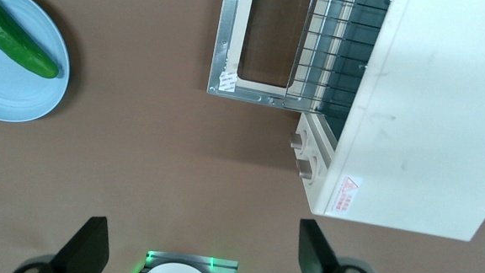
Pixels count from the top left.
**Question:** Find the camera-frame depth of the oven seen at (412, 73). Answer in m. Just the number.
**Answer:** 0.311

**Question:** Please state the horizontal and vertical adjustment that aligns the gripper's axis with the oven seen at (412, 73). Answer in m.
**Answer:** right 0.184 and up 0.065

